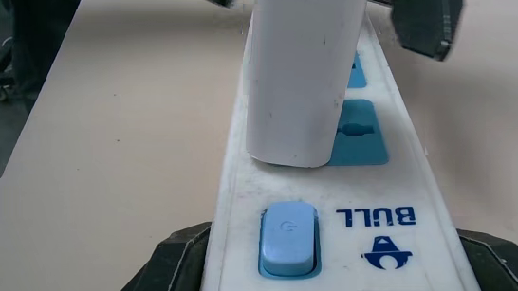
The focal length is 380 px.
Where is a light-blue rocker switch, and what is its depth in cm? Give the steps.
Position in the image: (286, 240)
Edges: (260, 238), (317, 238)
Apparent span = 317 - 260 = 57 px
Real span ≈ 1.1 cm
Depth = focal length * real span / apparent span = 380 * 1.1 / 57 = 7.3 cm
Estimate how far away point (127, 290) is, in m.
0.065
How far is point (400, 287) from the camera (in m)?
0.071
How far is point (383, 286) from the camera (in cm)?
7.1
